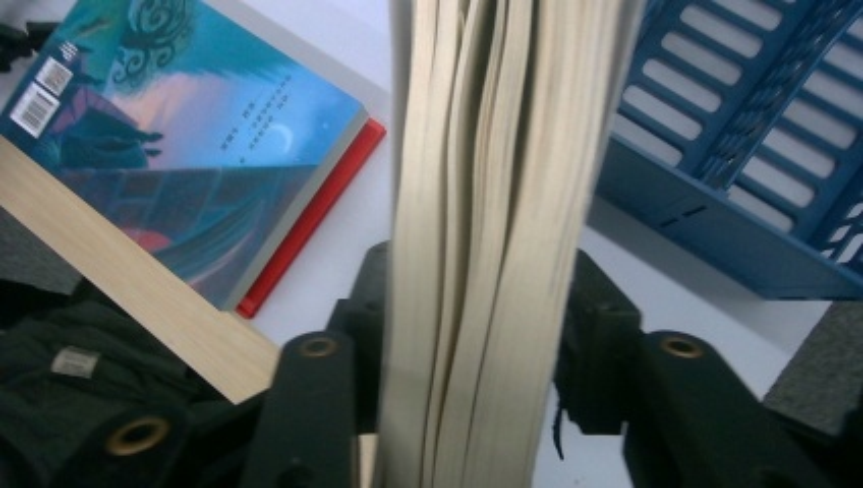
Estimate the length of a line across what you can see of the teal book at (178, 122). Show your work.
Real span ≈ 16.4 cm
Endpoints: (109, 218), (245, 31)
Span in the image = √((245 − 109)² + (218 − 31)²) = 231 px
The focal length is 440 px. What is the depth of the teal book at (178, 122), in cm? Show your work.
Distance = focal length × real span / span in the image = 440 × 16.4 / 231 = 31.2 cm
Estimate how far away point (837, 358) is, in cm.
97.7
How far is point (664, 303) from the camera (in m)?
0.297
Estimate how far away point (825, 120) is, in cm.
29.4
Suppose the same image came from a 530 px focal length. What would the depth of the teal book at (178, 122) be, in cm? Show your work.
Distance = focal length × real span / span in the image = 530 × 16.4 / 231 = 37.6 cm
